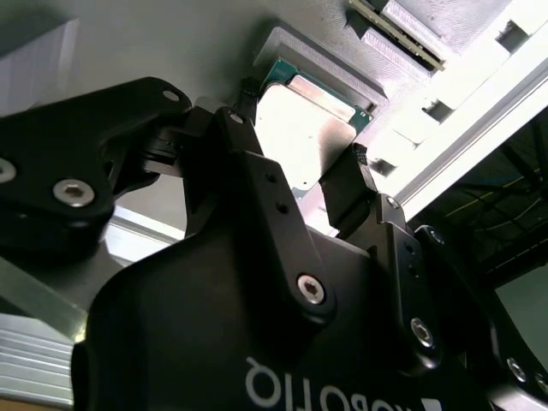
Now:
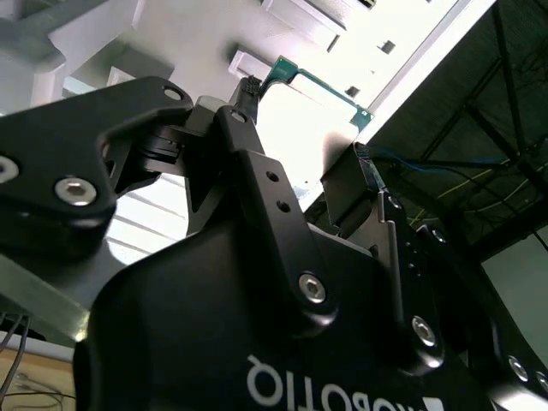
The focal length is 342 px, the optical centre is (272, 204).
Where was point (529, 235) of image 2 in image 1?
[547, 261]
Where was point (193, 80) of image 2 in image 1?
hidden
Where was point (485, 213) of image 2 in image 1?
[495, 232]
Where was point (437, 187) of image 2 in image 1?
[445, 206]
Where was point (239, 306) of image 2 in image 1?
on the gripper
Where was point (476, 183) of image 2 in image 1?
[485, 202]
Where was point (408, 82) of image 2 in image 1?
[467, 159]
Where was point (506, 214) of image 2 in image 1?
[517, 233]
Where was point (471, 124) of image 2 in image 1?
hidden
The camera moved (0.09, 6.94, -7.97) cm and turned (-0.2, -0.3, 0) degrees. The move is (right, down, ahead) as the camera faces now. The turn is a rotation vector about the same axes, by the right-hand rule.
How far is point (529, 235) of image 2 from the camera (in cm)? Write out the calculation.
Match in image 1: (547, 261)
Lens distortion: too large to triangulate
Depth by eye ~ 108.1 cm
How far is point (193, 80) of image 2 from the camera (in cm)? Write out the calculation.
Match in image 1: hidden, so can't triangulate
Depth by eye ~ 25.7 cm
